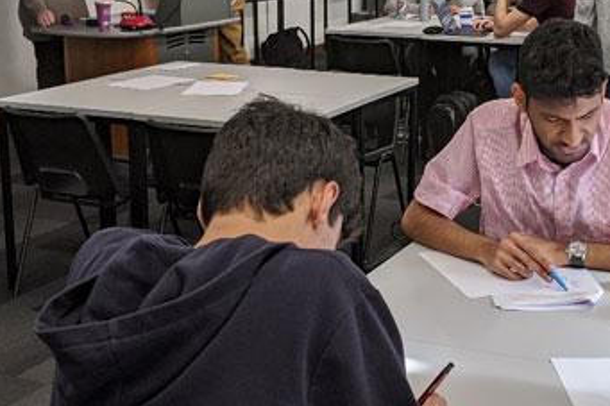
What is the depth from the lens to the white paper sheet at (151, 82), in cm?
445.3
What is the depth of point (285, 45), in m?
6.098
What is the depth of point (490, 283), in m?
2.201
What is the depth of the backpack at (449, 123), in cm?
410.2
